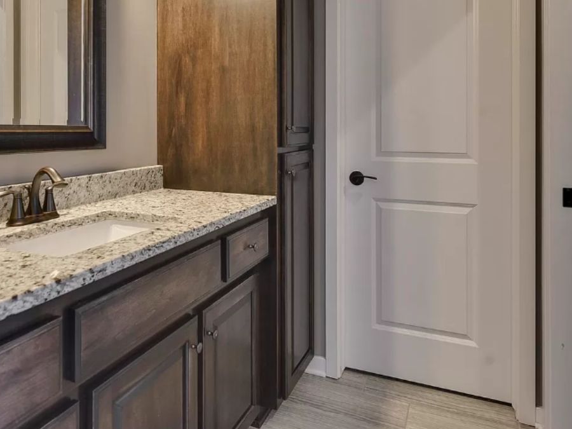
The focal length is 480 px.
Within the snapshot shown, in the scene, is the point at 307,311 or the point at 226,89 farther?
the point at 307,311

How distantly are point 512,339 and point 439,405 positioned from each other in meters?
0.41

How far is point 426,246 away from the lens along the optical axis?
2.14 meters

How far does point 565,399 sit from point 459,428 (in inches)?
25.6

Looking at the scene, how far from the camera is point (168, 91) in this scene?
6.22 feet

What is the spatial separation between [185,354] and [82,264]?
1.54 feet

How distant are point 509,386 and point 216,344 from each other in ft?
4.45

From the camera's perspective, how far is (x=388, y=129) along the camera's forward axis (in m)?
2.13

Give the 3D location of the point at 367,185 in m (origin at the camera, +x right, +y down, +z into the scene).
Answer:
(0.37, -0.13, 2.19)

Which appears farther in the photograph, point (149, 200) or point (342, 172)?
point (342, 172)

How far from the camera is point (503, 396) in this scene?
81.2 inches

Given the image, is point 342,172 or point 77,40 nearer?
point 77,40

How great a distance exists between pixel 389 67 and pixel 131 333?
162 cm

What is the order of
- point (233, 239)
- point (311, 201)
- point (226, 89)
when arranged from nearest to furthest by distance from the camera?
point (233, 239), point (226, 89), point (311, 201)

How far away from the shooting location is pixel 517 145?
6.17ft

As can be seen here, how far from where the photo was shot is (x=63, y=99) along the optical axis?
151 centimetres

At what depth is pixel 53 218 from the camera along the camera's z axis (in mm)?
1308

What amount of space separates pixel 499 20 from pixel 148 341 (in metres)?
1.77

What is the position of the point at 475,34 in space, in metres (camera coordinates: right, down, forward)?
(0.76, -0.72, 1.97)

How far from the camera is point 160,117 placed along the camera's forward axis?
1920 millimetres

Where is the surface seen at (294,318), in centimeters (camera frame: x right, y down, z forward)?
(3, 42, 198)

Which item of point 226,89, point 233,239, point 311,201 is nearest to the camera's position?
point 233,239

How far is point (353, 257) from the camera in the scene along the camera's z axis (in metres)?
2.25
